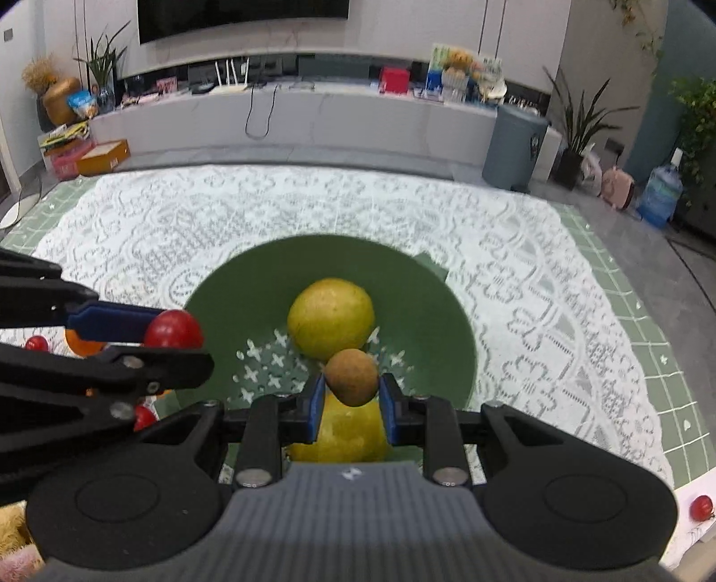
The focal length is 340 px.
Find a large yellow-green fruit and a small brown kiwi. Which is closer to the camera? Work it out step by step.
Large yellow-green fruit: pixel (331, 316), depth ≈ 24.9 cm
Small brown kiwi: pixel (351, 370), depth ≈ 14.0 cm
Depths: 14.0 < 24.9
Answer: small brown kiwi
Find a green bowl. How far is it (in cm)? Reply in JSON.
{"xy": [424, 342], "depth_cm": 26.3}
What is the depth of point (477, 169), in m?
1.61
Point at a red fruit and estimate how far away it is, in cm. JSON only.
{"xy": [175, 328], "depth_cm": 13.4}
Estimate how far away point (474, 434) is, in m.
0.09
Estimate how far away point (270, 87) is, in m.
1.44
